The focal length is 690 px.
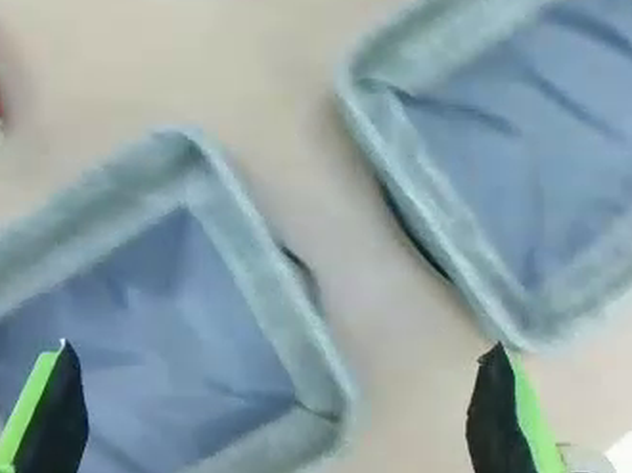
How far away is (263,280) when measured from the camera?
0.458m

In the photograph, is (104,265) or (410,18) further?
(104,265)

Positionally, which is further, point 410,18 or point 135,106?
point 135,106

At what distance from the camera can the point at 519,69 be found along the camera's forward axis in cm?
46.4

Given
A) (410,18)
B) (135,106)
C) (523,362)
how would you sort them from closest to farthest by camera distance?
(410,18), (523,362), (135,106)

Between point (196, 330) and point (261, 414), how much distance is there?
0.072 m

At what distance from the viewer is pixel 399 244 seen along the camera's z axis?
1.519 feet

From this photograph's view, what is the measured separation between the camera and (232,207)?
45.8 cm

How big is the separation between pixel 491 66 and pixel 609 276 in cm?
16.5

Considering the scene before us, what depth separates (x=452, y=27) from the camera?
465 millimetres

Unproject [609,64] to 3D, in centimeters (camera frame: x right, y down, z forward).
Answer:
(21.3, -12.0, 46.0)

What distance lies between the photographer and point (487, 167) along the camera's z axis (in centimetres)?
45.9

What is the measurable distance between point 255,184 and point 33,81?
197 mm

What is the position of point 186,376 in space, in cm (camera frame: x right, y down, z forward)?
(-8.6, 9.5, 45.9)

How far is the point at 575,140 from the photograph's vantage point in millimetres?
457

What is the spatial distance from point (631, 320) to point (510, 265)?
98 millimetres

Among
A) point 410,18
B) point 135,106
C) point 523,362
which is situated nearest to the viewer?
point 410,18

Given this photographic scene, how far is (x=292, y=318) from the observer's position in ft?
1.483

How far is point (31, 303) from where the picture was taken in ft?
1.542

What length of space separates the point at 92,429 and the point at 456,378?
0.252 m

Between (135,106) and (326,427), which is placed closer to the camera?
(326,427)

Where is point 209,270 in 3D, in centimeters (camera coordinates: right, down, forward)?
(-7.1, 2.3, 46.4)

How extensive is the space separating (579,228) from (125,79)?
13.41 inches
